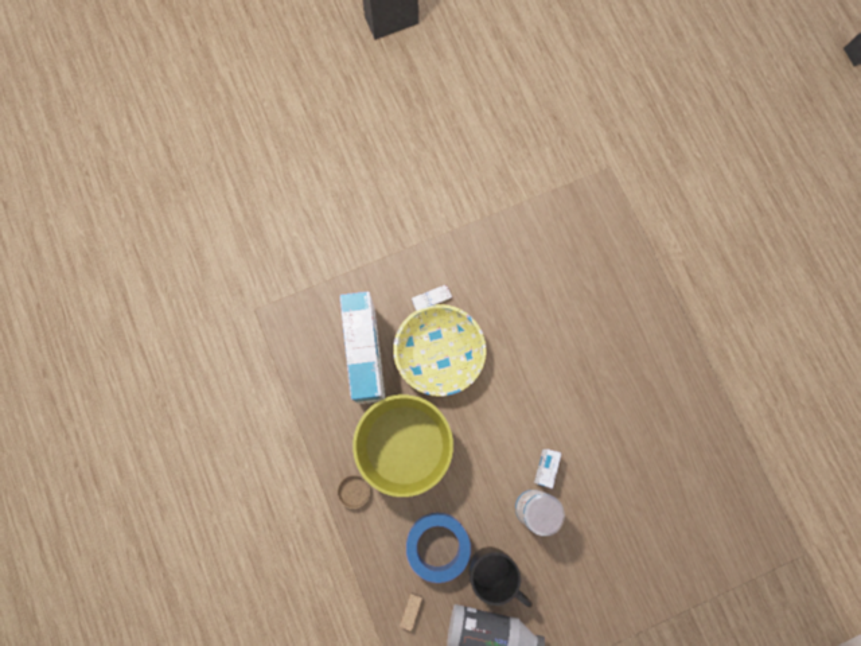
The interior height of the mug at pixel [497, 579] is 9.1 centimeters.
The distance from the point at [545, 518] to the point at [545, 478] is 9.8 centimeters.
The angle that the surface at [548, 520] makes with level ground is 0 degrees.
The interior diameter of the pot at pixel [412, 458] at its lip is 15.9 centimeters.
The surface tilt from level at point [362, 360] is 0 degrees.
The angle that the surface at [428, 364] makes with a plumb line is 90 degrees.
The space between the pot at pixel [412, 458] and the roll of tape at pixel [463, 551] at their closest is 4.9 centimeters.
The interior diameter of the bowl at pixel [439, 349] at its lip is 15.8 centimeters.
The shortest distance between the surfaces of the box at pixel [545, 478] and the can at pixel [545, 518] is 1.2 centimeters.
